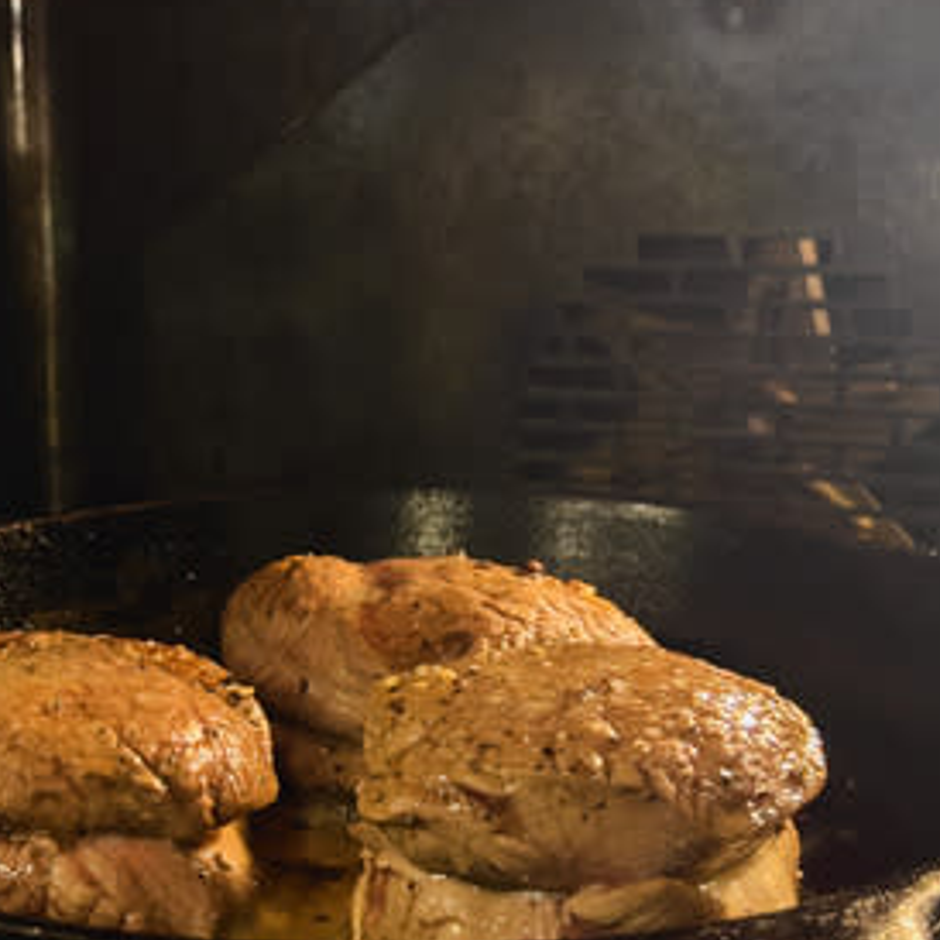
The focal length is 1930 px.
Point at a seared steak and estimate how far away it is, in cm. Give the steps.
Position in the image: (584, 766)
Opposite edges: (365, 773), (821, 763)
Size in pixels = √((821 − 365)² + (773 − 763)²) = 456 px
Real size ≈ 8.9 cm
Depth = focal length × real size ÷ size in pixels = 1930 × 8.9 ÷ 456 = 37.7 cm
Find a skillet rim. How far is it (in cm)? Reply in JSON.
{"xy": [694, 938], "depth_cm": 31.2}
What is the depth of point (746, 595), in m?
0.555
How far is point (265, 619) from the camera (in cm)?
50.1
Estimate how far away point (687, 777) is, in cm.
37.1
